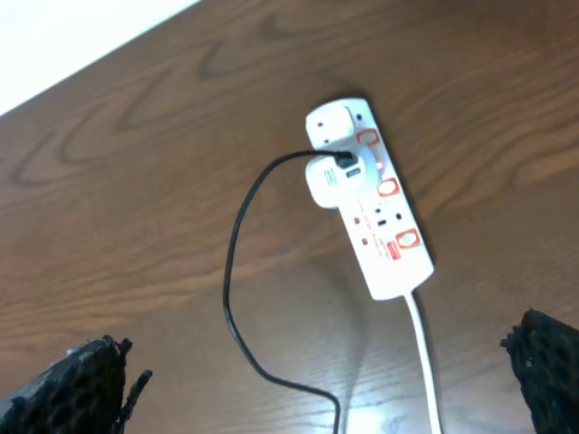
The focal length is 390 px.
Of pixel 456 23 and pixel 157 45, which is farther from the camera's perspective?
pixel 157 45

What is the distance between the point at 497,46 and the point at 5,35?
0.55 meters

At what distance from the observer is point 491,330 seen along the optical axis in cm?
36.7

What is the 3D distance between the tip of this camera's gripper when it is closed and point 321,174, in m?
0.29

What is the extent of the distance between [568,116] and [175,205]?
0.43 metres

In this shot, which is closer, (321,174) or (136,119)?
(321,174)

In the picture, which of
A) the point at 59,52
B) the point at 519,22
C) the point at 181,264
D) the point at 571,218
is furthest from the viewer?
the point at 59,52

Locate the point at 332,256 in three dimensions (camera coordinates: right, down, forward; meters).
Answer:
(0.047, 0.042, 0.423)

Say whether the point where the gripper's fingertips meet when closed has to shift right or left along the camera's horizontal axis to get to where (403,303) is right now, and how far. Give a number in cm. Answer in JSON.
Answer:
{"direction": "right", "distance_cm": 11.3}

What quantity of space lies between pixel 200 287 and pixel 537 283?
1.175 ft

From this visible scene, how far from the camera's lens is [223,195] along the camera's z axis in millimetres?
471

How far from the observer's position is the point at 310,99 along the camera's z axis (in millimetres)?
442

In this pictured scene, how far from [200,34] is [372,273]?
1.188 ft

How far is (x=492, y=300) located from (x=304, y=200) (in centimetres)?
21.5

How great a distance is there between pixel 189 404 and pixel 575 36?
56.6cm

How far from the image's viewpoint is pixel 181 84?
0.50m

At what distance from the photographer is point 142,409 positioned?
0.49 metres

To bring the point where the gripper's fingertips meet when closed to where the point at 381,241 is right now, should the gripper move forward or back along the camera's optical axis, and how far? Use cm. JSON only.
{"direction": "forward", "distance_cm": 28.5}

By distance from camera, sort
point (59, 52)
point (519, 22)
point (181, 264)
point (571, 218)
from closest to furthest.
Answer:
point (571, 218), point (519, 22), point (181, 264), point (59, 52)

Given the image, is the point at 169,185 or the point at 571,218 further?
the point at 169,185

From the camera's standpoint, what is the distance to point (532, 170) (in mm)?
363

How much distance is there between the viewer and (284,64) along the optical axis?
455mm

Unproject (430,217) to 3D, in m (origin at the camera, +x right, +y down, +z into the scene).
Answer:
(0.143, 0.001, 0.391)

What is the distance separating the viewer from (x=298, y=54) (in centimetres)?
45.0

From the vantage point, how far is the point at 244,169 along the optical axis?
464 millimetres

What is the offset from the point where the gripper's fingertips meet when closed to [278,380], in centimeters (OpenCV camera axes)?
(-1.6, 14.6, 33.9)

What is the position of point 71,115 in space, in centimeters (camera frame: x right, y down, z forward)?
(-30.5, -14.3, 55.6)
